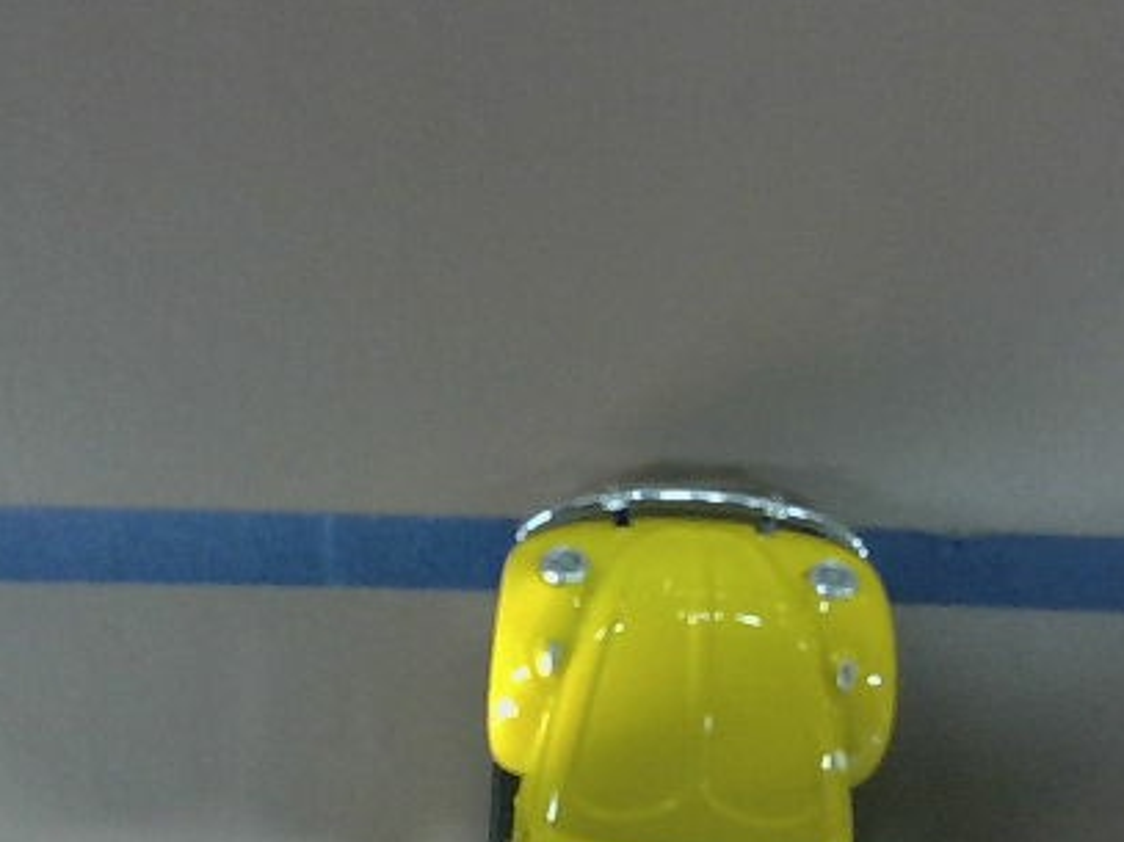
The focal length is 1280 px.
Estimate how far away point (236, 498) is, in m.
0.167
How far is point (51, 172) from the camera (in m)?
0.161
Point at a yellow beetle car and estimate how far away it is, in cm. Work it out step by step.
Position in the image: (683, 749)
Endpoints: (508, 810), (855, 821)
Span in pixels = √((855 − 508)² + (821 − 810)²) = 347 px
Physical span ≈ 3.8 cm
Depth = focal length × physical span / span in pixels = 1280 × 3.8 / 347 = 14.0 cm
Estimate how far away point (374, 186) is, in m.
0.161
